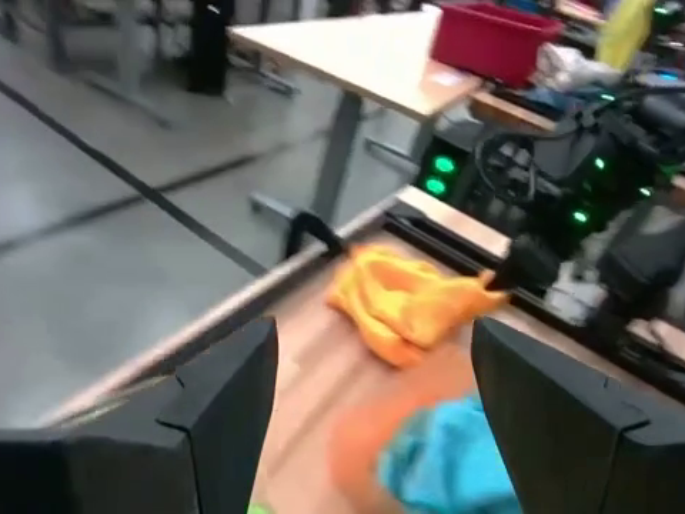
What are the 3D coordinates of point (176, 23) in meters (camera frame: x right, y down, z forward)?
(-1.275, -1.789, 3.516)

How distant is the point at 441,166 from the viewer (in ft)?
7.424

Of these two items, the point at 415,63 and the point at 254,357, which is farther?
the point at 415,63

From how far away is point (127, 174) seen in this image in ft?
7.333

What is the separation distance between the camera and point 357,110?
1753mm

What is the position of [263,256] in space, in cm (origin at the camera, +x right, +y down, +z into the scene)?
(-34.6, -0.4, 201.7)

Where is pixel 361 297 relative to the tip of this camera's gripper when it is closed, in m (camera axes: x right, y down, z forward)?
(0.015, 0.032, 0.484)

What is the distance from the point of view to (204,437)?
0.202ft

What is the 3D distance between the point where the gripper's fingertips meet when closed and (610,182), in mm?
413

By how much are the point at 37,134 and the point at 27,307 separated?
4.030ft

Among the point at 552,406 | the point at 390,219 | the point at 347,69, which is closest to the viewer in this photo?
the point at 552,406

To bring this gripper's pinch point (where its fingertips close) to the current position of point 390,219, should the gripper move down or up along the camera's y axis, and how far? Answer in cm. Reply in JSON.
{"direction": "up", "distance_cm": 8.4}

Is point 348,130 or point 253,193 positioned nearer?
point 348,130

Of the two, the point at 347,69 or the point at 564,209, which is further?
the point at 347,69

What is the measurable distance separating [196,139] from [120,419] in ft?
9.334

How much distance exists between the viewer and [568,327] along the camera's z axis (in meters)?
0.670

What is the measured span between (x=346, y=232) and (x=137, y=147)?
6.966 ft

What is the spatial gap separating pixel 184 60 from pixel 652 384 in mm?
3831

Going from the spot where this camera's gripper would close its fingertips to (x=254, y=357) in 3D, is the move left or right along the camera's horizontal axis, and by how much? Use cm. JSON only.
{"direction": "left", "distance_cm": 2.5}

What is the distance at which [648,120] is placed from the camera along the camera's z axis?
0.432m

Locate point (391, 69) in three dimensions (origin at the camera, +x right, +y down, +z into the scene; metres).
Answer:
(0.175, -0.671, 1.654)

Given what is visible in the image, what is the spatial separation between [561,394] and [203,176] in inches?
97.61

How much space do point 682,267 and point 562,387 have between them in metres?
0.616

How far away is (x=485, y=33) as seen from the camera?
178.2cm

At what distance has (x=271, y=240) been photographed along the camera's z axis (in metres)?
2.124

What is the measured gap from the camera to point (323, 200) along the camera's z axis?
201.8 cm

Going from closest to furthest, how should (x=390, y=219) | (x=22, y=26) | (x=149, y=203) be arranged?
(x=390, y=219) < (x=149, y=203) < (x=22, y=26)
